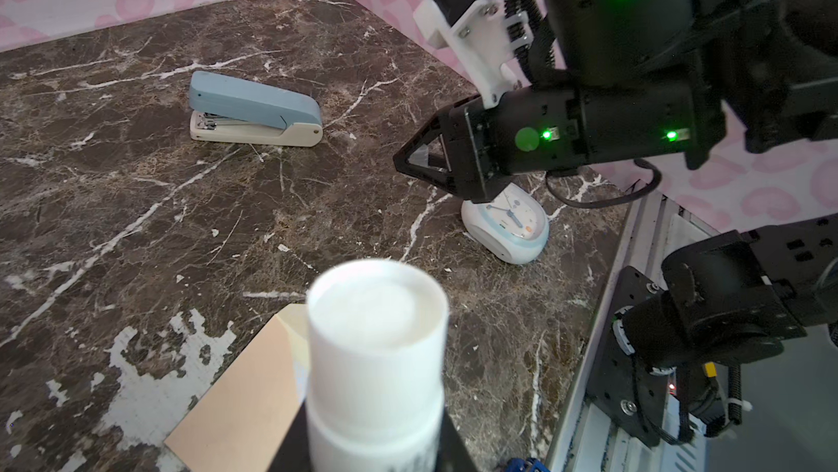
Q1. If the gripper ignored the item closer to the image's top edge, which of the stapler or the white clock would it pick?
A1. The white clock.

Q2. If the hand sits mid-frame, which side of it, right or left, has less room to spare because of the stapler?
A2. Left.

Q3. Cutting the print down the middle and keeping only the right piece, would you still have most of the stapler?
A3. No.

